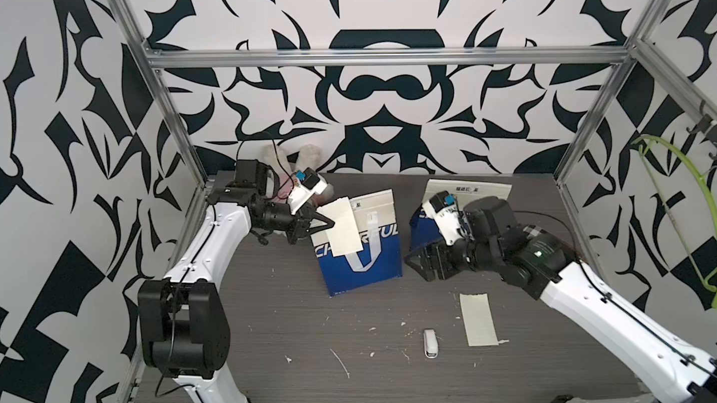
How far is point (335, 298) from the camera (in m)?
0.957
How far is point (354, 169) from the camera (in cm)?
126.5
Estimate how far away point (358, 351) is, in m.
0.873
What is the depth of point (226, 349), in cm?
52.8
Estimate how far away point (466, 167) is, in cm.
125.8
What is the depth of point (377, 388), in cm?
83.0
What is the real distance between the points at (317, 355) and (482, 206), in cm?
53.9
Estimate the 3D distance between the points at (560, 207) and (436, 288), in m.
0.505
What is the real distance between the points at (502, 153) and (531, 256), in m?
0.760
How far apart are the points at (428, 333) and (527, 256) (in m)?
0.420
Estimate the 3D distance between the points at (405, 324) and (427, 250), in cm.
33.2
